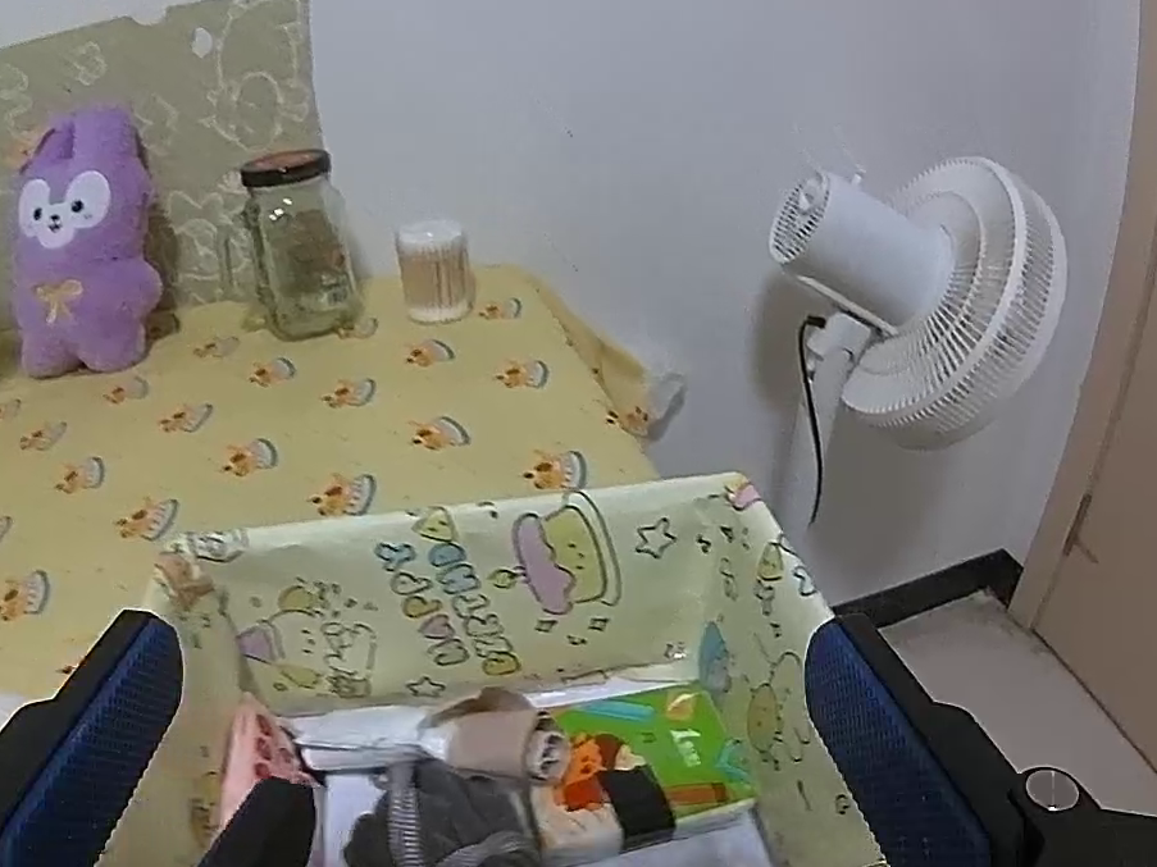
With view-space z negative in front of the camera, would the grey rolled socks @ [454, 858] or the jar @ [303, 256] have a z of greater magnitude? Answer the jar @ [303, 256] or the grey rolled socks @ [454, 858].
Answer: the jar
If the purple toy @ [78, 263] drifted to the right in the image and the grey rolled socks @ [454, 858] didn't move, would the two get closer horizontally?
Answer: yes
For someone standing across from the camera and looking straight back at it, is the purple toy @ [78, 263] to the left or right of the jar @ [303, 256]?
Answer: right
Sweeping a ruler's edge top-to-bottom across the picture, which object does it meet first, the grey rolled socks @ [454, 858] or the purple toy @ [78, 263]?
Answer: the purple toy
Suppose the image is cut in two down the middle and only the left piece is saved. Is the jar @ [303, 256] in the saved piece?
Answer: yes
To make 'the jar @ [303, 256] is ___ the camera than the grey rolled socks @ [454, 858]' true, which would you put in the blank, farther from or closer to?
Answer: farther from
